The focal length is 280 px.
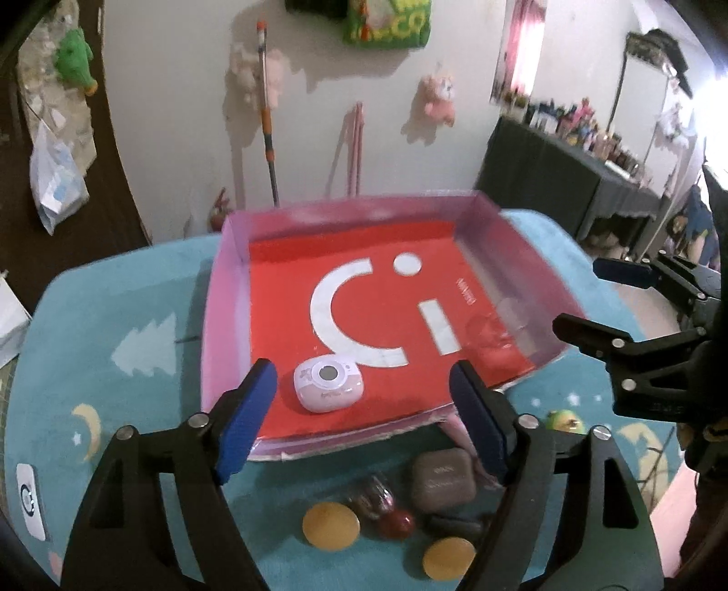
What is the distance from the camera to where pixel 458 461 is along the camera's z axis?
0.17 m

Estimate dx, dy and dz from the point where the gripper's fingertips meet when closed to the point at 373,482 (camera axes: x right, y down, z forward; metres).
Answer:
(0.008, 0.091, 0.022)

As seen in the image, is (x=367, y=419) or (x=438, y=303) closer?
(x=367, y=419)

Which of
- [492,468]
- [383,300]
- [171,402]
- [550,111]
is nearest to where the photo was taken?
[492,468]

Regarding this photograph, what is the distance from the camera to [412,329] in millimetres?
267

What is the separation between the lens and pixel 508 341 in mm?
259

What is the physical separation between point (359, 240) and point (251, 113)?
3.133 ft

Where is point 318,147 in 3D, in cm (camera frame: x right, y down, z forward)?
(-18.6, -61.7, 109.2)

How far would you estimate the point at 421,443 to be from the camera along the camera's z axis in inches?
7.59

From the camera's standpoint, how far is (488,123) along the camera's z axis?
1185 millimetres

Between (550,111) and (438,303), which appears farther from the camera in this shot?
(550,111)

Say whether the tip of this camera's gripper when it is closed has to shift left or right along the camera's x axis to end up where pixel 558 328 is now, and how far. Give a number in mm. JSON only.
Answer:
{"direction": "right", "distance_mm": 123}

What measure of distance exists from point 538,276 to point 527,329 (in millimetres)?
60

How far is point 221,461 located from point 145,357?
0.24 metres

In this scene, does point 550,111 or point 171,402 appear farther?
point 550,111

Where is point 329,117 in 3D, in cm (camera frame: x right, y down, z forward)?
(-13.1, -71.7, 100.2)

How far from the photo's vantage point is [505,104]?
43.32 inches

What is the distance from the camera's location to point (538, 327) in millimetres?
269

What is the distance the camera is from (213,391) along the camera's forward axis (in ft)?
0.50

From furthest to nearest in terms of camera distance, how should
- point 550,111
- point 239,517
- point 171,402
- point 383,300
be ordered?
point 550,111
point 383,300
point 171,402
point 239,517

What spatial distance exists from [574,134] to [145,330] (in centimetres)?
193.6

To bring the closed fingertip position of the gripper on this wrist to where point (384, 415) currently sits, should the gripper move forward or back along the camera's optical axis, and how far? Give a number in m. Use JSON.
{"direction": "forward", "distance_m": 0.075}

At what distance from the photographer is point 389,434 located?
0.16 meters

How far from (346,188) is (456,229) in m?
1.02

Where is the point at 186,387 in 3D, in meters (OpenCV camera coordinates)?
(-0.156, 0.087, 0.206)

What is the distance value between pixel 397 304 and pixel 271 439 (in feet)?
0.58

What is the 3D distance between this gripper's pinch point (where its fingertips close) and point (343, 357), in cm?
9.1
